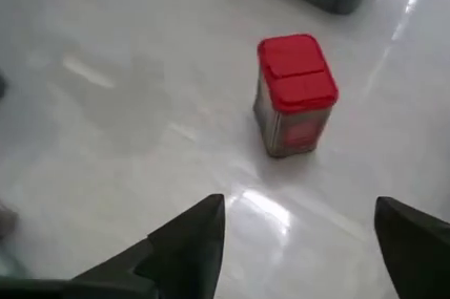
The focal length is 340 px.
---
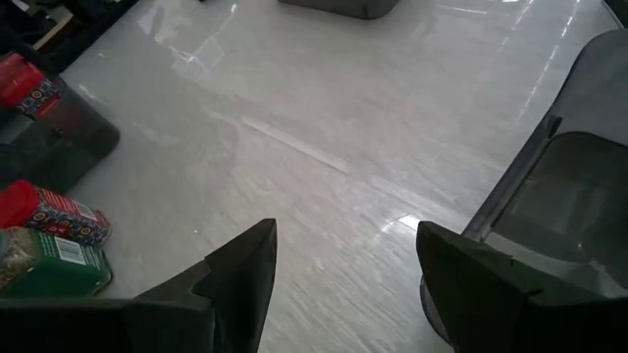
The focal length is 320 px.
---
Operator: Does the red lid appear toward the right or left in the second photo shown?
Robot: left
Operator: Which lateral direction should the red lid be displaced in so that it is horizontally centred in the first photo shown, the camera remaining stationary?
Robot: left
